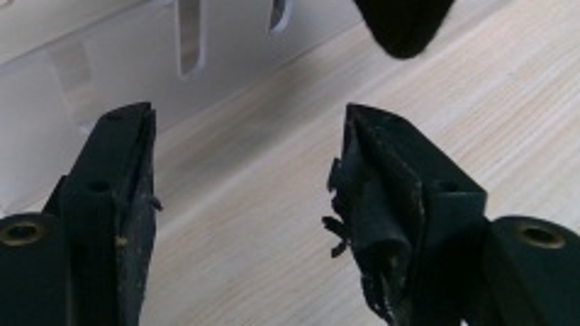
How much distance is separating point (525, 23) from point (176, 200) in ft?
0.625

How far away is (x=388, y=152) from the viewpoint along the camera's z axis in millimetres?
93

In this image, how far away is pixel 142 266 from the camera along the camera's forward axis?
0.286ft

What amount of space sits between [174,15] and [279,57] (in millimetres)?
71

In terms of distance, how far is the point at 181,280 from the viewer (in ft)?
0.542

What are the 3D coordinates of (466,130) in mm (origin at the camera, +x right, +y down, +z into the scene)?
(69, -14, 223)

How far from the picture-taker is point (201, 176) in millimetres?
186

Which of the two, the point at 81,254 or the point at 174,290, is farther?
the point at 174,290

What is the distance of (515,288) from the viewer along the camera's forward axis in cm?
6.9

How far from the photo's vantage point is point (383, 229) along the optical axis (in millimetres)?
87

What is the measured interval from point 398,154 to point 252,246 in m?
0.096

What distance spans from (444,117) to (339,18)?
0.192 ft

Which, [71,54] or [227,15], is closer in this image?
[71,54]

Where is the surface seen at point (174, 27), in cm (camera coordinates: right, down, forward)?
(-3.4, -3.9, 14.8)

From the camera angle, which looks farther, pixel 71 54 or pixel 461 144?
pixel 461 144

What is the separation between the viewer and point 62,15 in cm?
19.4

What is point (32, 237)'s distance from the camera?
6.7 cm

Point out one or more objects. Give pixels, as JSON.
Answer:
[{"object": "clear slotted acrylic rack", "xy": [91, 13]}]
